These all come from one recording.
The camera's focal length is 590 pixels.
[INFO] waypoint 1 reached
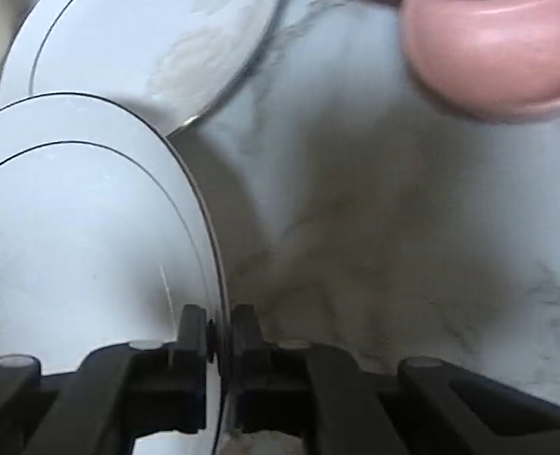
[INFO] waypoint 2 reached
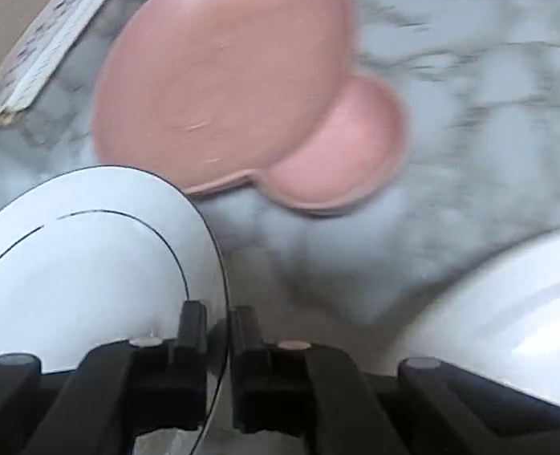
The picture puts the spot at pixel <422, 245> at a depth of 0.244 m.
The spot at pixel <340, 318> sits 0.240 m from the camera.
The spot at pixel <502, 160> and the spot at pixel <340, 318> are 0.099 m apart.
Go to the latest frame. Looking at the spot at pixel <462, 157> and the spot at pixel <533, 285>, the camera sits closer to the spot at pixel <533, 285>.
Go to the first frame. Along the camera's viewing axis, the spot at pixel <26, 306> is 0.204 m out.
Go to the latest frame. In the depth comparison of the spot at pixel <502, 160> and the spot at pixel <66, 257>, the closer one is the spot at pixel <66, 257>.
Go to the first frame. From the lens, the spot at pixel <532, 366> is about 0.155 m away.
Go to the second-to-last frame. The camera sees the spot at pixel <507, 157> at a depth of 0.180 m.
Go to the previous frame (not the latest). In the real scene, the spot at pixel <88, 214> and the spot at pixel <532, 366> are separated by 0.151 m, point to point.
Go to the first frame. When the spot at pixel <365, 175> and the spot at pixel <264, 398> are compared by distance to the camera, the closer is the spot at pixel <264, 398>.
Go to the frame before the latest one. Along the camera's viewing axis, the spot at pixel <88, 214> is 0.198 m out.
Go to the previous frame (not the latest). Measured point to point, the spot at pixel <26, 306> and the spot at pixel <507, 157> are 0.175 m apart.
